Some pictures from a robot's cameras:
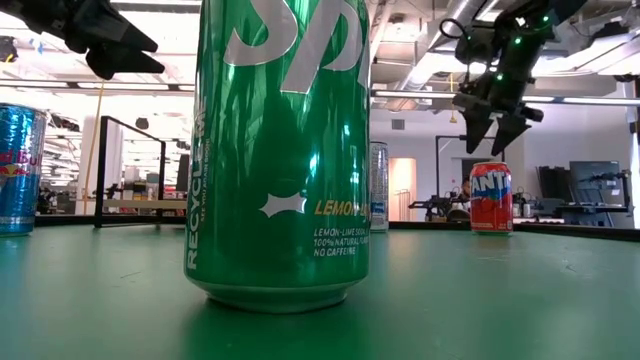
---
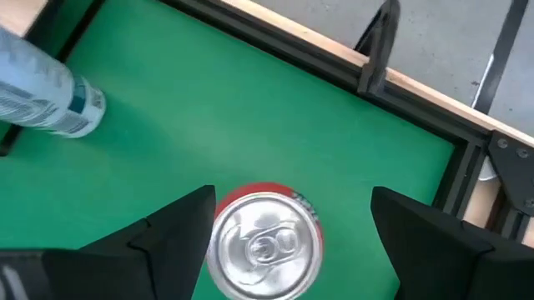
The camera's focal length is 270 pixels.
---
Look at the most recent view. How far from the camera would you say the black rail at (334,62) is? 0.268 m
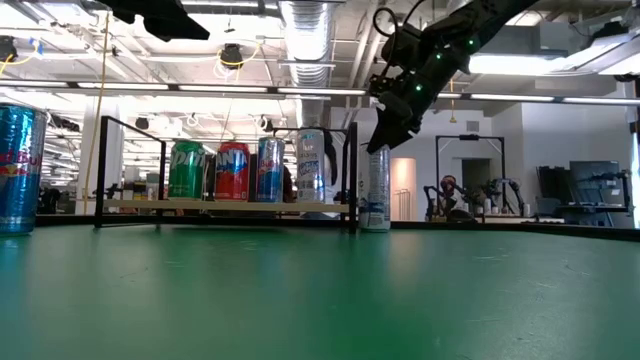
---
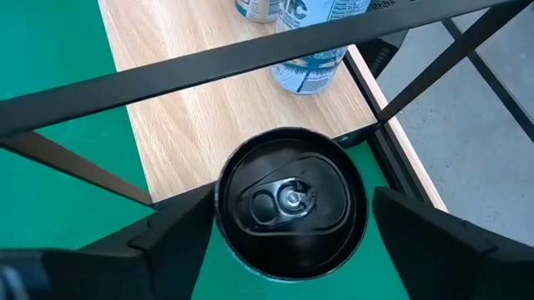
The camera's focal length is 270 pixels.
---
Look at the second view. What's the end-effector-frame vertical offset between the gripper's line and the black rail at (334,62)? Up: 0.045 m
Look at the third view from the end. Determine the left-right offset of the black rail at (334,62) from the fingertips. Right: 0.053 m
